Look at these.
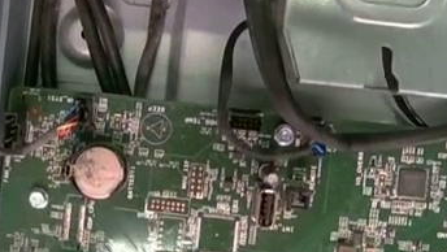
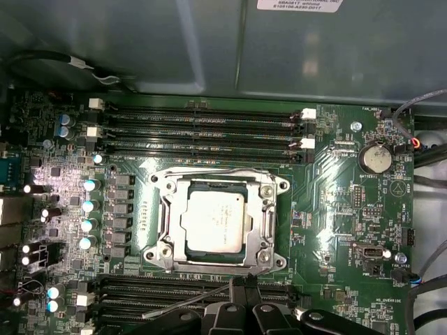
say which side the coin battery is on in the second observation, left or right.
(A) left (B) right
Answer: B
